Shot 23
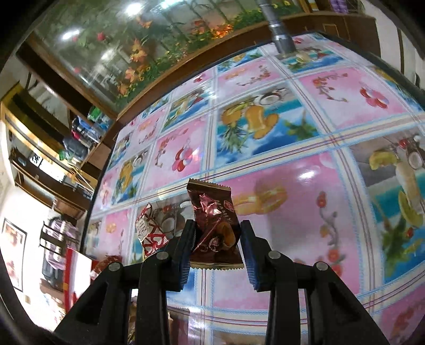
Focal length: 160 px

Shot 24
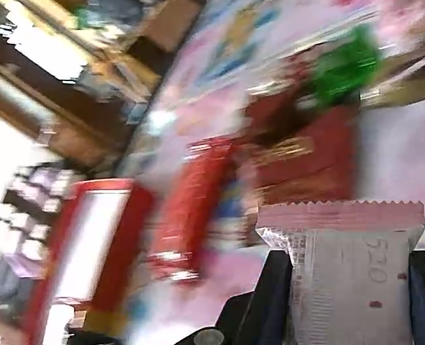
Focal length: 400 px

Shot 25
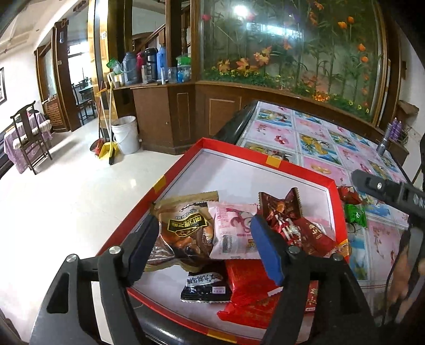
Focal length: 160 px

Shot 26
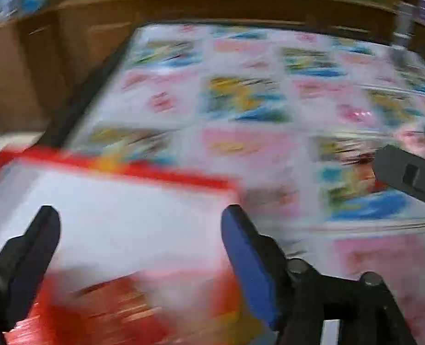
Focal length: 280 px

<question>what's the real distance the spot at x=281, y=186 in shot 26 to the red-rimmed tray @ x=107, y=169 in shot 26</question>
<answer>approx 18.2 cm</answer>
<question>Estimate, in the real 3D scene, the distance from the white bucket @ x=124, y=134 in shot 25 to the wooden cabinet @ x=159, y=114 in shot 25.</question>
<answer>About 47.5 cm apart.</answer>
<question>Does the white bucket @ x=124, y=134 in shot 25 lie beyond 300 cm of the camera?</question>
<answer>no</answer>
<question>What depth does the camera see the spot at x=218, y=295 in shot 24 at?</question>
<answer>The camera is 22.5 cm from the spot at x=218, y=295 in shot 24.</answer>
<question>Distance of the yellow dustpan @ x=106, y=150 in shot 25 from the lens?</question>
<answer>I'd say 173.1 cm.</answer>
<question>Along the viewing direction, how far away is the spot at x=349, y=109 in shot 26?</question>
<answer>It's 40.6 cm away.</answer>
